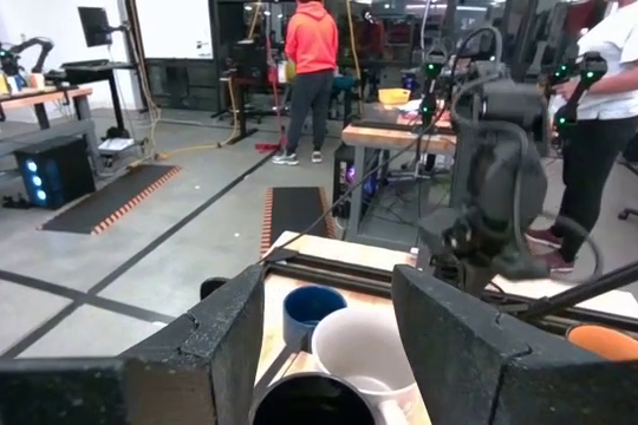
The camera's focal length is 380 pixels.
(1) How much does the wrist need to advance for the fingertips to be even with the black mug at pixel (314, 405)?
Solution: 12.6 cm.
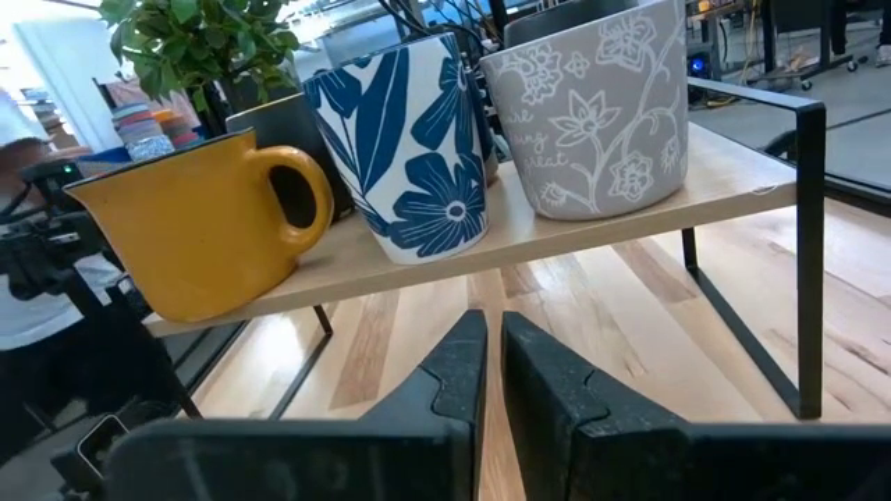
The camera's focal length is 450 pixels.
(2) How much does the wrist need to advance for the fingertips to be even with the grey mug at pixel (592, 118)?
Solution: 12.2 cm.
